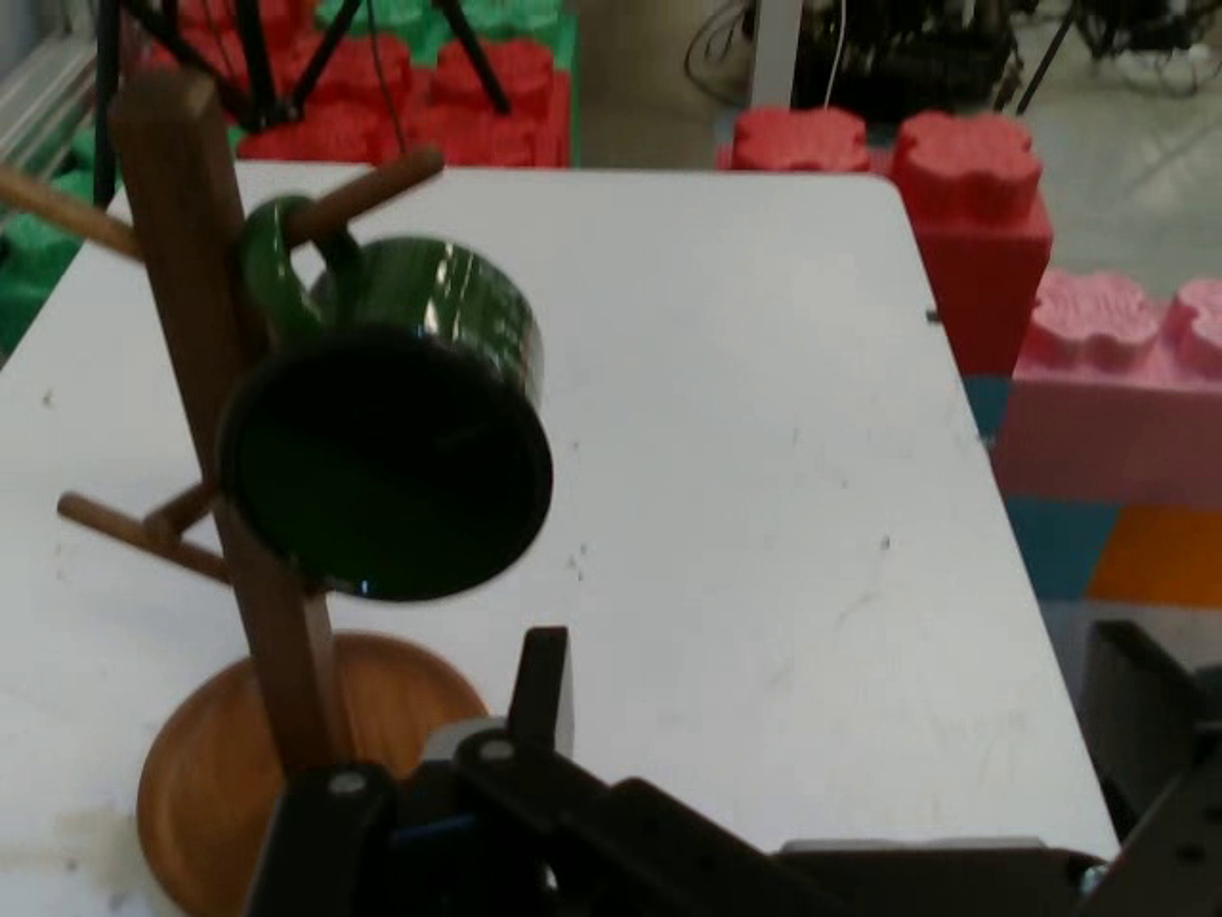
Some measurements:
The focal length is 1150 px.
How wide is the green mug, so I know how far to open the claw?
77 millimetres
How far away does the green mug sit from the point where this was shot?
350 millimetres
